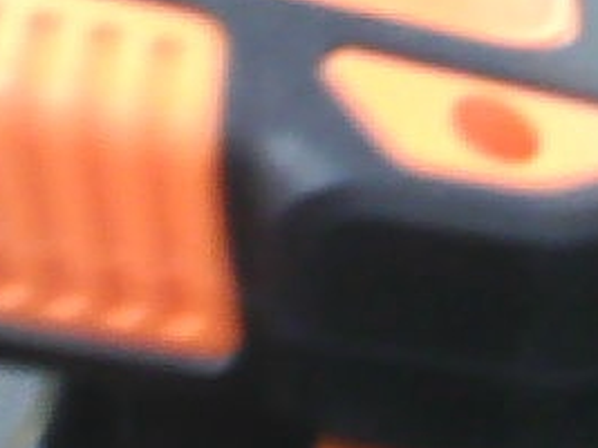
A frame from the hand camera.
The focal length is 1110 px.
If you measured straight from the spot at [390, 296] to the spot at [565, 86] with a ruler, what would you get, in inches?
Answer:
0.8 in.
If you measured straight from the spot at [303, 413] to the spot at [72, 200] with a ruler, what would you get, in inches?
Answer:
0.9 in.
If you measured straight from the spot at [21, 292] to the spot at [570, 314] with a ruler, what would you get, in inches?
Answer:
1.6 in.
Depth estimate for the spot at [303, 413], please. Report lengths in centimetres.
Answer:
7.6 cm.
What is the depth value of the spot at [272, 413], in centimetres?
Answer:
7.6 cm.
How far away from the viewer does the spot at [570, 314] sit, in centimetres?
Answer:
8.4 cm.
